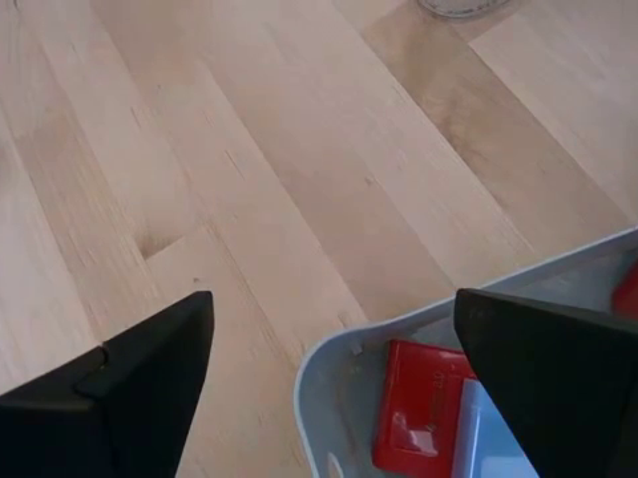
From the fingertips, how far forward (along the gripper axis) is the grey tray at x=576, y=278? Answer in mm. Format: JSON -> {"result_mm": 99}
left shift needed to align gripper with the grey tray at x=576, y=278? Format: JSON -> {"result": false}
